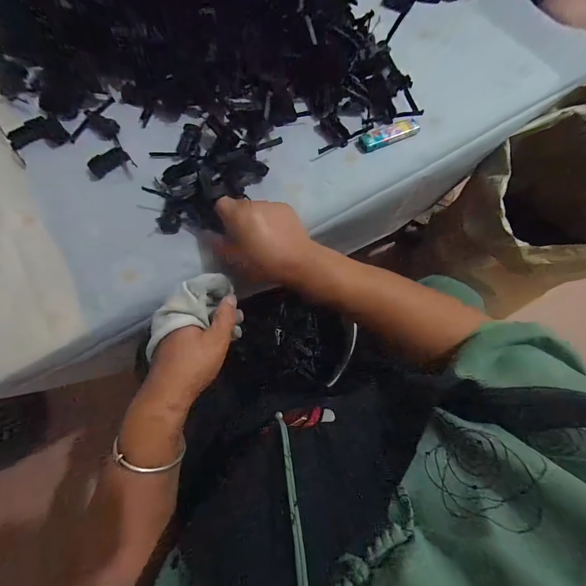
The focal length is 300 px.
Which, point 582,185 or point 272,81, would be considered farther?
point 582,185

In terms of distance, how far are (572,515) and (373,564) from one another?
98mm

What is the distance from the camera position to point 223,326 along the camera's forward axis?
28.9 cm

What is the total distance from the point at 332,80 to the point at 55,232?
38.8cm

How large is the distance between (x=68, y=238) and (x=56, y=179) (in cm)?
9.5

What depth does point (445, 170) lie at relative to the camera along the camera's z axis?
426 mm

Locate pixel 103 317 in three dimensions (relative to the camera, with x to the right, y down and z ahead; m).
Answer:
(-0.206, 0.027, 0.328)

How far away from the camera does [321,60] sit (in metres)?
0.39

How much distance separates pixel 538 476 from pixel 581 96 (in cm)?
67.8

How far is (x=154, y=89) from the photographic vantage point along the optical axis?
416 mm

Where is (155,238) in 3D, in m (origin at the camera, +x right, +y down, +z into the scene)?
(-0.161, -0.064, 0.352)

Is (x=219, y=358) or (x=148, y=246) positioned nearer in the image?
(x=219, y=358)

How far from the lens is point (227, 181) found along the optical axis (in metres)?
0.36

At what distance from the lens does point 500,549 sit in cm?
14.4

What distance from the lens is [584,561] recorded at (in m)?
0.13

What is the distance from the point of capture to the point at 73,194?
367 mm

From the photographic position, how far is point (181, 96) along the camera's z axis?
0.41 m

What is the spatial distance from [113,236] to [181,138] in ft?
0.50

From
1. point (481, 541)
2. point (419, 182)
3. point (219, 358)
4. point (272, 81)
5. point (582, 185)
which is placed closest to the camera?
point (481, 541)

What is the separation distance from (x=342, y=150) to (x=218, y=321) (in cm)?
27.1

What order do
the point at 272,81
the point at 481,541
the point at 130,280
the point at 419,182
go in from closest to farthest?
the point at 481,541, the point at 130,280, the point at 272,81, the point at 419,182

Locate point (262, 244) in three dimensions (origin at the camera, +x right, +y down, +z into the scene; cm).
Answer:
(-3.1, -4.8, 30.3)

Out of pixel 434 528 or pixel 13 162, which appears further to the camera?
pixel 13 162
